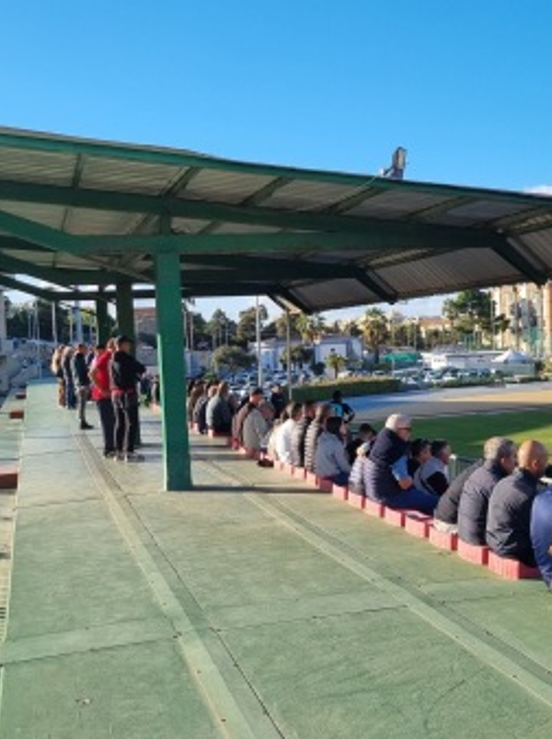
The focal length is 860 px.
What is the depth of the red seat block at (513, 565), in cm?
622.9
